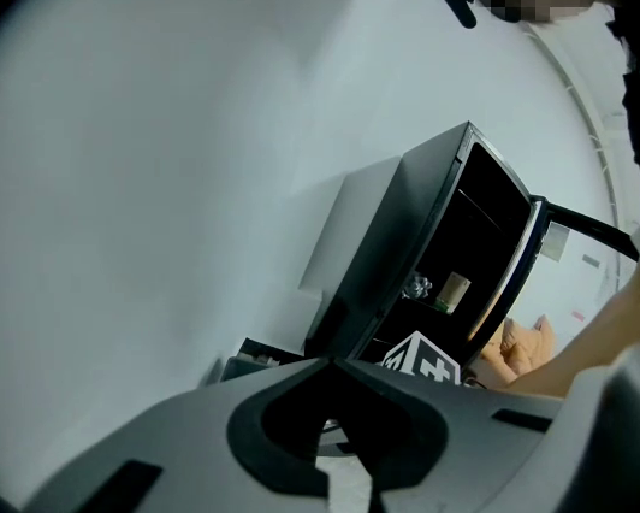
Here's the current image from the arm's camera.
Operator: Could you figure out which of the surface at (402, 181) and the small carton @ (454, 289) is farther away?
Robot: the surface at (402, 181)
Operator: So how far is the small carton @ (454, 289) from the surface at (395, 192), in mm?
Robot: roughly 376 mm
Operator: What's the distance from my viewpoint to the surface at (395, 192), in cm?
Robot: roughly 59.5 cm
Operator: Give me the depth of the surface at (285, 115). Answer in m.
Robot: roughly 0.285 m
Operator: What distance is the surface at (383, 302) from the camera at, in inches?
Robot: roughly 16.5 in
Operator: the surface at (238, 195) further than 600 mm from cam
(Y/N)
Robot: N
